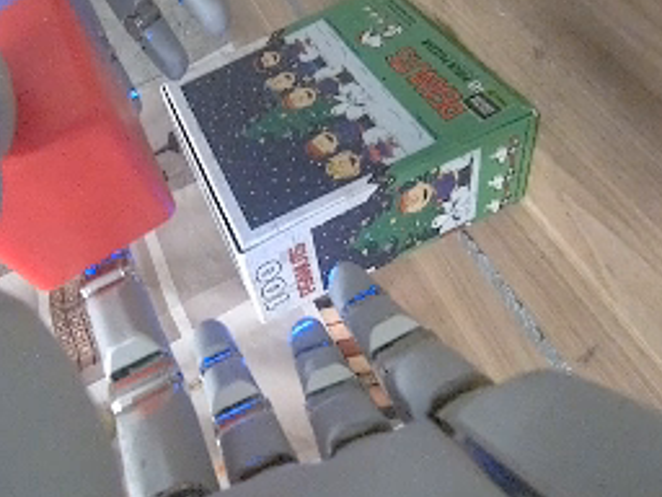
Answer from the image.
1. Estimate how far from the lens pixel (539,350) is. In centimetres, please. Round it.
Close to 37 centimetres.
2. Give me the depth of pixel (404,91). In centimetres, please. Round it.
Somewhere near 32 centimetres.
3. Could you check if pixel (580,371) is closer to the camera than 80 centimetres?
yes
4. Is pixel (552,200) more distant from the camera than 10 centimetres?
yes
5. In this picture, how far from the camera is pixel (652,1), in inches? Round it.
Looks like 9 inches.
